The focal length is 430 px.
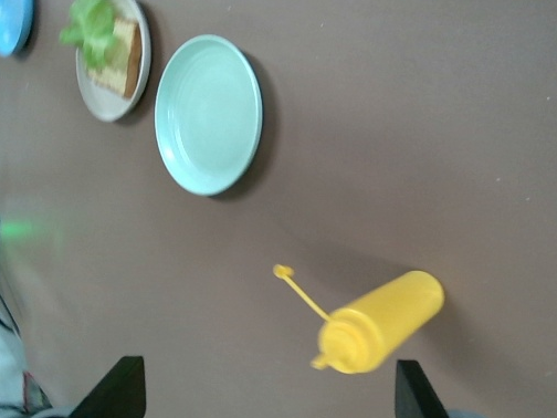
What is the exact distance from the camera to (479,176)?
0.36 meters

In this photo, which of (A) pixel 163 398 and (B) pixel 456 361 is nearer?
(B) pixel 456 361

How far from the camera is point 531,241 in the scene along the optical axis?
34.0cm

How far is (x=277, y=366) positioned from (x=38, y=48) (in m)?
0.79

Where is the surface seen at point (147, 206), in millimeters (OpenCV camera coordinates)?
(-208, -4, 693)

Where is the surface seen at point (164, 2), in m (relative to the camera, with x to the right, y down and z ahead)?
(-0.163, -0.295, 0.621)

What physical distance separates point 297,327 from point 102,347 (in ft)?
1.64

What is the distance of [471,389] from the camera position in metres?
0.38

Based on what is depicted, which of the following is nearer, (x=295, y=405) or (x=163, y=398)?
(x=295, y=405)

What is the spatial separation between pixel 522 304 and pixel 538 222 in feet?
0.23

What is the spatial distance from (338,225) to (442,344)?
15.8cm

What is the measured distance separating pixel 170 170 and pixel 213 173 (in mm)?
73

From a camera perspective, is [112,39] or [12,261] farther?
[12,261]

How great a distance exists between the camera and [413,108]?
1.299ft

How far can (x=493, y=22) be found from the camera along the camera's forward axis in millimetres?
345

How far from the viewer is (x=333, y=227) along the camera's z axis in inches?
18.39

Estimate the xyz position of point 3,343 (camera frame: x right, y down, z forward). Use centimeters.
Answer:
(-72.3, 35.5, 115.6)

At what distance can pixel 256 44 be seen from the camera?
515 millimetres

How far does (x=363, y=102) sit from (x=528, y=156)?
0.16 m

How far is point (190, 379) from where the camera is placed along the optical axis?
2.180 feet

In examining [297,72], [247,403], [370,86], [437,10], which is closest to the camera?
[437,10]

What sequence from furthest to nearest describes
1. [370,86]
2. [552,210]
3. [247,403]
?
1. [247,403]
2. [370,86]
3. [552,210]

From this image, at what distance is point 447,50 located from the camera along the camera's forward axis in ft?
1.22
